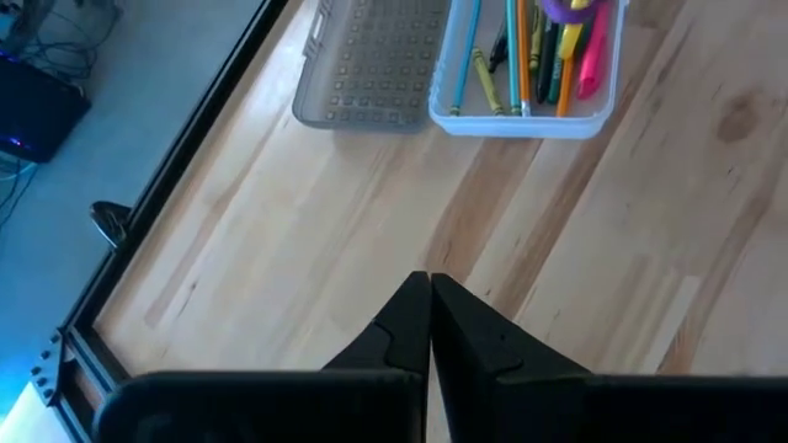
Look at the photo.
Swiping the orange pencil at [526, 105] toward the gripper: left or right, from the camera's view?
Left

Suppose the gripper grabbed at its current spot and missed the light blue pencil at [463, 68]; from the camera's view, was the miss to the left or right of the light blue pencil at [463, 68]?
Left

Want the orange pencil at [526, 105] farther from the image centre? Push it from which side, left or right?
Left

